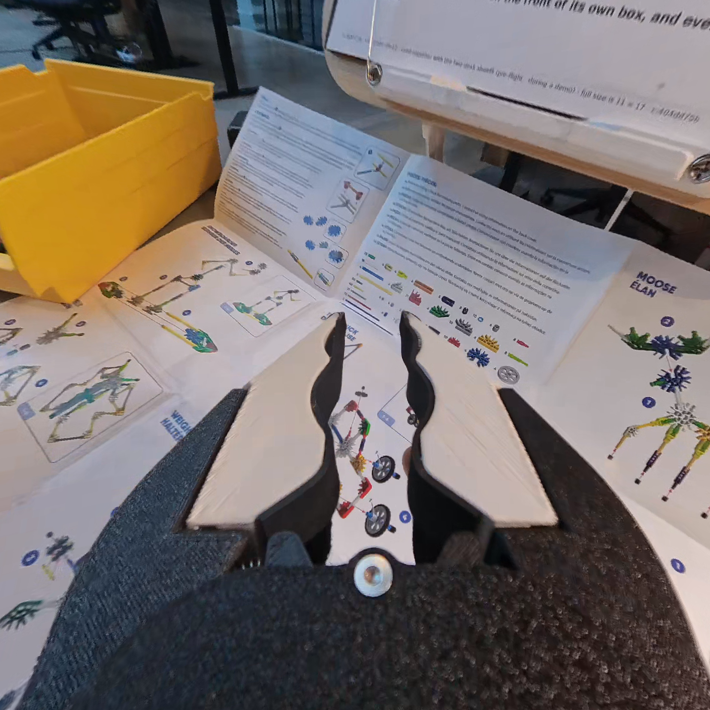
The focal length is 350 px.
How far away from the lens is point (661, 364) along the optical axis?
0.671 feet

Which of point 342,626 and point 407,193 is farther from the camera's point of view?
point 407,193

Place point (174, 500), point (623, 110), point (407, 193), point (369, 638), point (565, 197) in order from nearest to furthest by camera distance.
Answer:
point (369, 638) → point (174, 500) → point (623, 110) → point (407, 193) → point (565, 197)

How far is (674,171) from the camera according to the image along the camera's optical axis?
14.5 centimetres

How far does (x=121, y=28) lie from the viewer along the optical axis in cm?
335.0

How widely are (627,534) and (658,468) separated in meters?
0.198

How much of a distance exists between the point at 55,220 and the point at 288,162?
19.4 cm

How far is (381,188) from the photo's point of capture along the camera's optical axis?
300 mm

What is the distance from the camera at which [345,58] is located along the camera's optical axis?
249 millimetres

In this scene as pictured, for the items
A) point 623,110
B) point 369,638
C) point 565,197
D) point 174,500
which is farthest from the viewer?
point 565,197

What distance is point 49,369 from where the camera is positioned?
0.265 meters

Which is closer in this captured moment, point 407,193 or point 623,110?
point 623,110

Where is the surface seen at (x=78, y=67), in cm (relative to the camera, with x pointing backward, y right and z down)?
(-42.4, -31.9, -33.6)

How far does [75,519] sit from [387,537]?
0.562 feet

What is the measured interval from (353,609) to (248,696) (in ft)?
0.049

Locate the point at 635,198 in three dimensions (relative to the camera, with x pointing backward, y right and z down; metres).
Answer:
(-1.762, 1.533, -0.851)

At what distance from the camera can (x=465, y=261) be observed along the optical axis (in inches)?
10.48

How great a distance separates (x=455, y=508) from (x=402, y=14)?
0.932 feet

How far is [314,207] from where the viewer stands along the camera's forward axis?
1.079 ft

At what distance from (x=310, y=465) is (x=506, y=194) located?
0.859 ft

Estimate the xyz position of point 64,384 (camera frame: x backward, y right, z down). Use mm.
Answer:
(-257, -201, 20)

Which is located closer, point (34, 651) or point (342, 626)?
point (342, 626)

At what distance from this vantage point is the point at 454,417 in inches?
3.30
